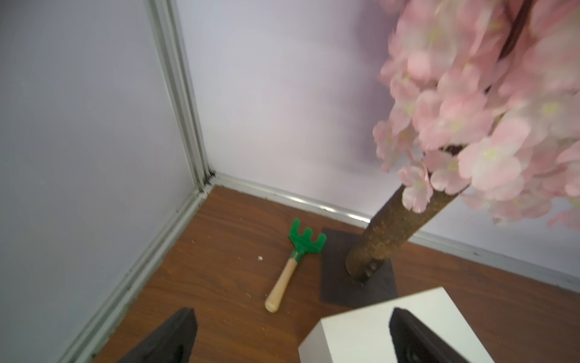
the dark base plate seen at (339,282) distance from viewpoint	36.9 cm
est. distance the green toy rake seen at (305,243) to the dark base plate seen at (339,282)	8.9 cm
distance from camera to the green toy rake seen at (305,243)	40.4 cm
